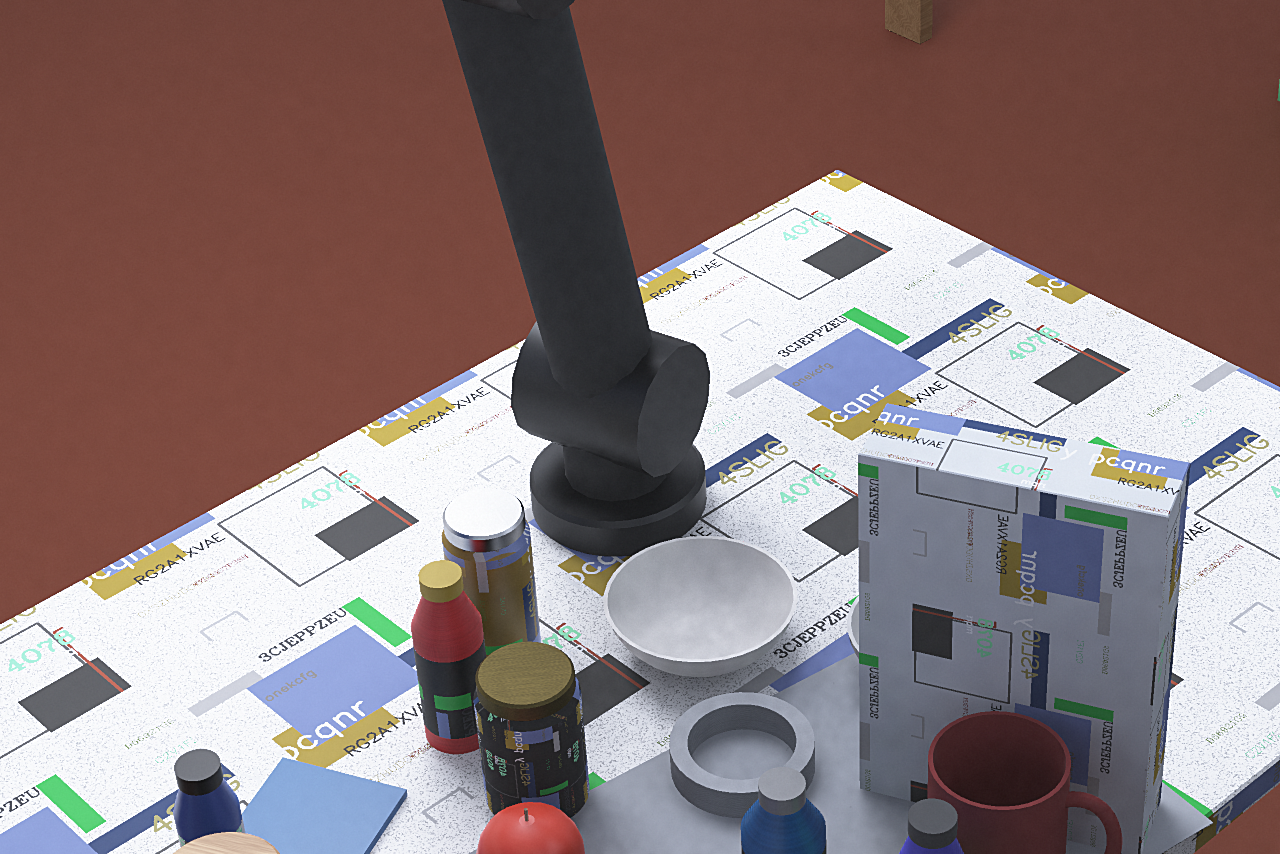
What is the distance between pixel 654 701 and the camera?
6.264 feet

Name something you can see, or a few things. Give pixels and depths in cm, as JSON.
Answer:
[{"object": "jar", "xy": [531, 728], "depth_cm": 175.0}]

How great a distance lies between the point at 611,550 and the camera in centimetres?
203.6

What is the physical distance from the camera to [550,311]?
191.8 cm

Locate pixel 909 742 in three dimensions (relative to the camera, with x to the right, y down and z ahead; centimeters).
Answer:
(18.2, 21.3, 178.0)

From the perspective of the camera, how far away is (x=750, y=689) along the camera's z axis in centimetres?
191.4

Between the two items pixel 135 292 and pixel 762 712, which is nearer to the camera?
pixel 762 712

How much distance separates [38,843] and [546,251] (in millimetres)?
543

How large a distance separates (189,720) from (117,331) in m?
2.204

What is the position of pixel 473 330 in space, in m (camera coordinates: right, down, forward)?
(-0.252, -0.146, 3.992)

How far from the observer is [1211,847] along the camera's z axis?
3.056 metres

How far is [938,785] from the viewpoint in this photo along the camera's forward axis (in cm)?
166.7

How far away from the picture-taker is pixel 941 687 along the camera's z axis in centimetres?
173.9

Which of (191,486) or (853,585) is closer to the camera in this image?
(853,585)

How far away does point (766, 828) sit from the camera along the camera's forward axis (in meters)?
1.659

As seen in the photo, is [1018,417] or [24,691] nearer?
[24,691]

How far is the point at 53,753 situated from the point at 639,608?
43.9 cm

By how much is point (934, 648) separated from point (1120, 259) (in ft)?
7.969
